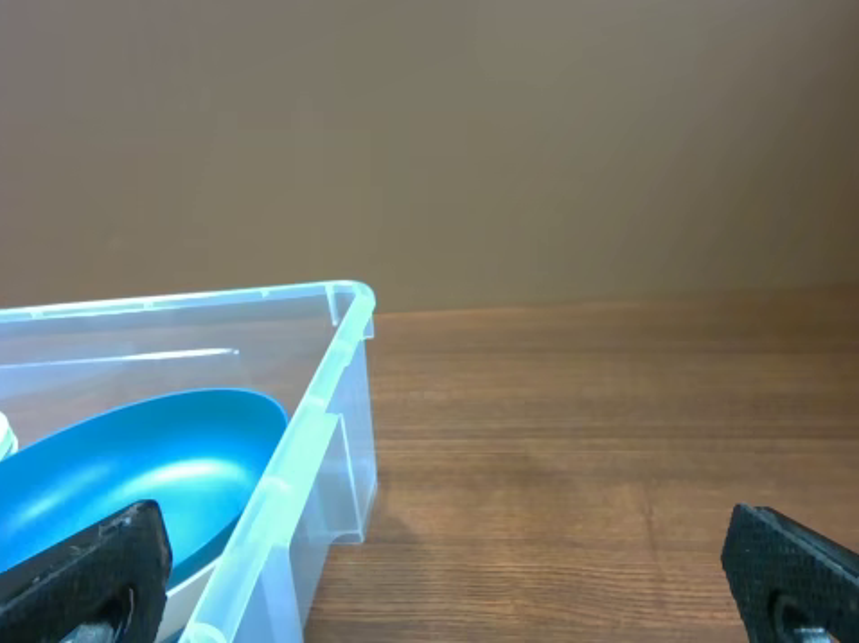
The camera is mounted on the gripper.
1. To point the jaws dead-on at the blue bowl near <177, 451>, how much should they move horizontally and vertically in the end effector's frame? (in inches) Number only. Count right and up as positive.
(-7.3, -6.4)
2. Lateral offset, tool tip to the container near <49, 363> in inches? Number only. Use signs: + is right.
-11.2
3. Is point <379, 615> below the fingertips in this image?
yes
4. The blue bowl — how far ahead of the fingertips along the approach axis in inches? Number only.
9.1
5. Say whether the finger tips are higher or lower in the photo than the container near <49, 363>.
lower
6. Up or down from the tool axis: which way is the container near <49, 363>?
down
